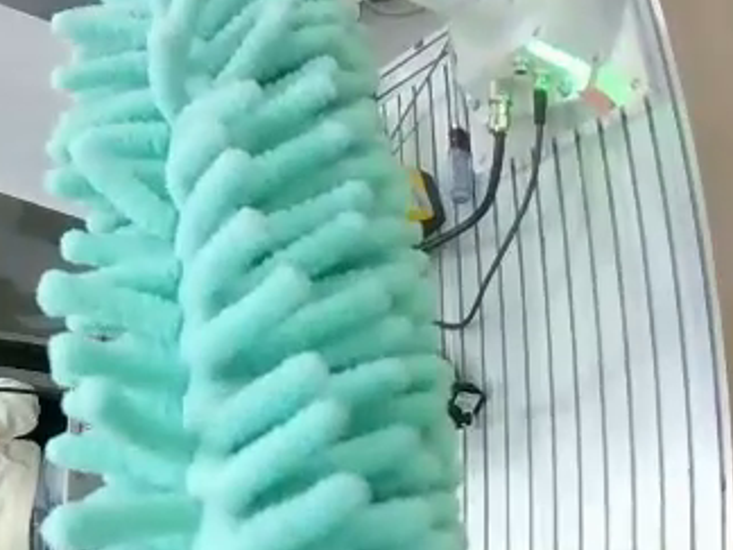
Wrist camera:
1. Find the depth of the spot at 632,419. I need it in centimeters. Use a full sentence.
Looking through the camera, the spot at 632,419 is about 69.4cm away.
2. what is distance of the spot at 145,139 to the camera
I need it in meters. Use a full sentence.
The camera is separated from the spot at 145,139 by 0.169m.
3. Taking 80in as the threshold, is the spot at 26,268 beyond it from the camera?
yep
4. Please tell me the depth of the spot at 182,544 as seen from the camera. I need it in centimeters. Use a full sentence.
The estimated depth of the spot at 182,544 from the camera is 13.2cm.
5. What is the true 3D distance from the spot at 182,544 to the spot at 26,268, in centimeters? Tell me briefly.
Straight-line distance, the spot at 182,544 to the spot at 26,268: 279.2cm.
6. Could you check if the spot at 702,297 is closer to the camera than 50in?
yep
